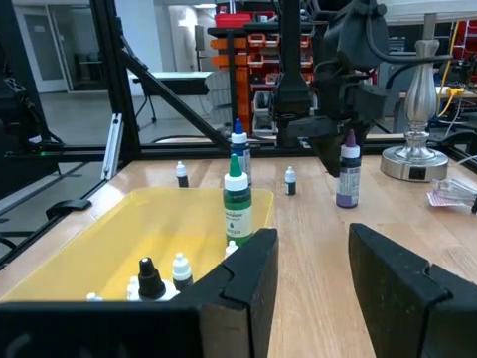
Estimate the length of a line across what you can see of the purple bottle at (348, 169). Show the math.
Physical span ~ 12.0 cm
Endpoints: (346, 207), (351, 129)
Apparent span = sqrt((351 - 346)**2 + (207 - 129)**2) = 78 px
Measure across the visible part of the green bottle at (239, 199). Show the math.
Physical span ~ 3.1 cm
Endpoints: (223, 200), (250, 199)
Apparent span = sqrt((250 - 223)**2 + (200 - 199)**2) = 27 px
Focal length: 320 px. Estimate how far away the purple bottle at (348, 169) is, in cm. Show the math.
Depth = focal length * physical span / apparent span = 320 * 12.0 / 78 = 49.2 cm
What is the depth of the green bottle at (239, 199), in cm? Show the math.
Depth = focal length * physical span / apparent span = 320 * 3.1 / 27 = 36.7 cm
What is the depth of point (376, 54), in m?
0.377
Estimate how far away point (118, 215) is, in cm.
37.7
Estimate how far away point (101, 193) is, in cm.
56.7
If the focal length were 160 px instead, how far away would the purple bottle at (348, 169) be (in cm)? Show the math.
Depth = focal length * physical span / apparent span = 160 * 12.0 / 78 = 24.6 cm
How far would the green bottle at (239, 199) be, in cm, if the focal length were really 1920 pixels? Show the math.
Depth = focal length * physical span / apparent span = 1920 * 3.1 / 27 = 220.4 cm
